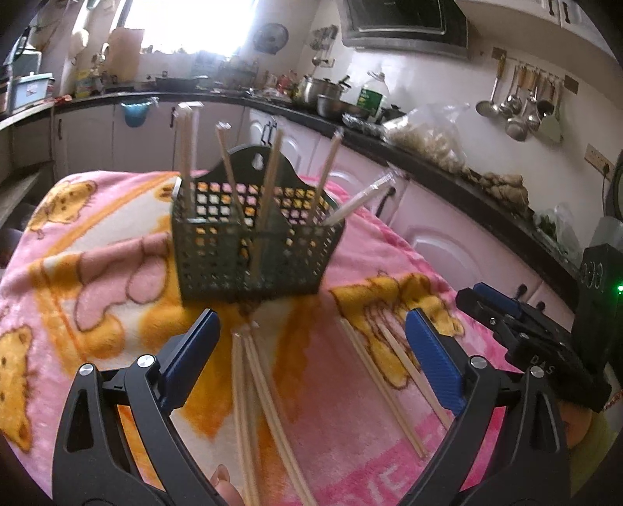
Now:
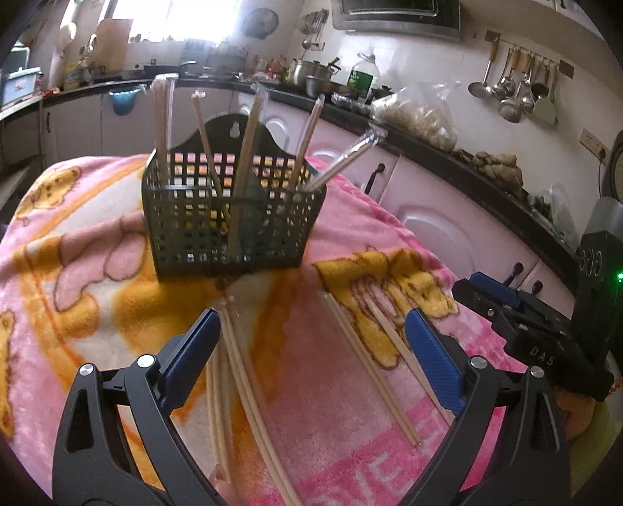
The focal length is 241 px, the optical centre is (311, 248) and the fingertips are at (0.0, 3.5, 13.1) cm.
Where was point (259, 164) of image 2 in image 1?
[280, 194]
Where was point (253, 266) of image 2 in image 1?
[274, 293]
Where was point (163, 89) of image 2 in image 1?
[188, 119]
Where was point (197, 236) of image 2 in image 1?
[221, 264]
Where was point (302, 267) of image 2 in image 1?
[319, 293]
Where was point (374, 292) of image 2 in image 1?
[386, 316]
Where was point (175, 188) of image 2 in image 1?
[200, 219]
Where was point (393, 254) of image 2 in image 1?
[403, 279]
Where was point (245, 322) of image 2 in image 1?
[268, 347]
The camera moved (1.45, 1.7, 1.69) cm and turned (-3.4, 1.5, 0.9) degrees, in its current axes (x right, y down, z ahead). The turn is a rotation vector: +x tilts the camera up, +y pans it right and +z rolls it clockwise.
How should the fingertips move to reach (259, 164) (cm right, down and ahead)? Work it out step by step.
Match in image 1: (280, 194)
Lens distortion: too large to triangulate
Depth by eye ≈ 26.6 cm
Right of the camera ≈ -6.1 cm
Down from the camera ≈ -9.9 cm
From the fingertips = (right, down, depth) − fingertips = (-6.1, -9.9, 26.6) − (0.0, 3.5, 13.1) = (-6.1, -13.4, 13.5) cm
Would closing now pinch that exact spot? no
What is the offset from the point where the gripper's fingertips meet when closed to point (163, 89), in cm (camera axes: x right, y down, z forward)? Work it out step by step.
Match in image 1: (188, 119)
Lens distortion: too large to triangulate
Depth by eye ≈ 16.3 cm
Right of the camera ≈ -14.5 cm
Down from the camera ≈ -15.5 cm
From the fingertips = (right, down, depth) − fingertips = (-14.5, -15.5, 16.3) − (0.0, 3.5, 13.1) = (-14.5, -19.0, 3.2) cm
Would closing now pinch that exact spot? no
